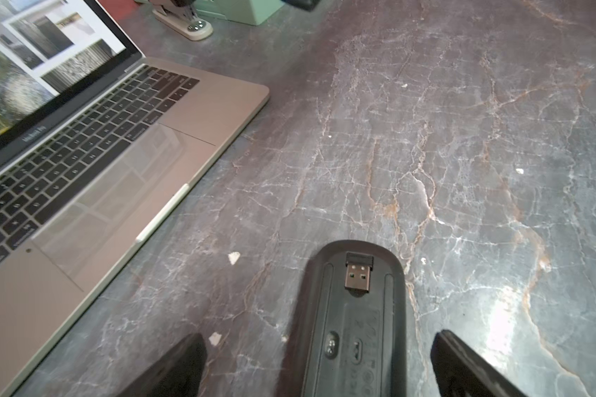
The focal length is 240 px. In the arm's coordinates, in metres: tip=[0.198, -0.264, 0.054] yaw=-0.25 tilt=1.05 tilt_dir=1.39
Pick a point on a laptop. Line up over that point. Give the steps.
Laptop: pixel (93, 189)
Where the gripper would land: (324, 346)
Error right in the image ≈ -0.205 m
Error up in the image ≈ 0.118 m
Image right, in the arm's axes = (cos(yaw), sin(yaw)) = (cos(-0.25), sin(-0.25)) = (0.969, -0.247)
Image up, in the arm's axes = (-sin(yaw), cos(yaw)) = (0.247, 0.969)
Move = error right * image right + error up * image up = -0.205 * (0.969, -0.247) + 0.118 * (0.247, 0.969) = (-0.169, 0.165) m
Target = tip + move = (0.198, -0.264) + (-0.169, 0.165) = (0.029, -0.099) m
Distance to move = sqrt((-0.169)^2 + 0.165^2) = 0.236 m
Lined up to begin with (within 0.02 m)? 0.236 >= 0.02, so no
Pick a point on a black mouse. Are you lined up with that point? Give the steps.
Black mouse: pixel (352, 358)
Where the gripper would land: (324, 346)
Error right in the image ≈ 0.013 m
Error up in the image ≈ -0.005 m
Image right, in the arm's axes = (cos(yaw), sin(yaw)) = (cos(-0.25), sin(-0.25)) = (0.969, -0.247)
Image up, in the arm's axes = (-sin(yaw), cos(yaw)) = (0.247, 0.969)
Move = error right * image right + error up * image up = 0.013 * (0.969, -0.247) + (-0.005) * (0.247, 0.969) = (0.011, -0.008) m
Target = tip + move = (0.198, -0.264) + (0.011, -0.008) = (0.209, -0.272) m
Distance to move = sqrt(0.011^2 + (-0.008)^2) = 0.014 m
Lined up (within 0.02 m)? 0.014 < 0.02, so yes
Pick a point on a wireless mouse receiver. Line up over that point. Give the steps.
Wireless mouse receiver: pixel (358, 272)
Where the gripper would land: (324, 346)
Error right in the image ≈ 0.019 m
Error up in the image ≈ 0.032 m
Image right, in the arm's axes = (cos(yaw), sin(yaw)) = (cos(-0.25), sin(-0.25)) = (0.969, -0.247)
Image up, in the arm's axes = (-sin(yaw), cos(yaw)) = (0.247, 0.969)
Move = error right * image right + error up * image up = 0.019 * (0.969, -0.247) + 0.032 * (0.247, 0.969) = (0.026, 0.026) m
Target = tip + move = (0.198, -0.264) + (0.026, 0.026) = (0.224, -0.238) m
Distance to move = sqrt(0.026^2 + 0.026^2) = 0.037 m
Lined up to begin with (within 0.02 m)? 0.037 >= 0.02, so no
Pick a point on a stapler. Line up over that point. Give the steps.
Stapler: pixel (188, 22)
Where the gripper would land: (324, 346)
Error right in the image ≈ -0.194 m
Error up in the image ≈ 0.397 m
Image right, in the arm's axes = (cos(yaw), sin(yaw)) = (cos(-0.25), sin(-0.25)) = (0.969, -0.247)
Image up, in the arm's axes = (-sin(yaw), cos(yaw)) = (0.247, 0.969)
Move = error right * image right + error up * image up = -0.194 * (0.969, -0.247) + 0.397 * (0.247, 0.969) = (-0.090, 0.433) m
Target = tip + move = (0.198, -0.264) + (-0.090, 0.433) = (0.108, 0.169) m
Distance to move = sqrt((-0.090)^2 + 0.433^2) = 0.442 m
Lined up to begin with (within 0.02 m)? 0.442 >= 0.02, so no
